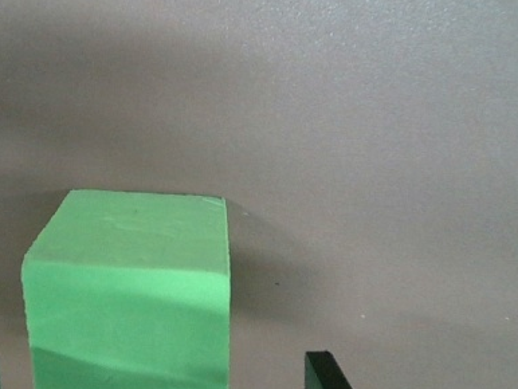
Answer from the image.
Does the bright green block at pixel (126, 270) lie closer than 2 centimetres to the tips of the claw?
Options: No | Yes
No
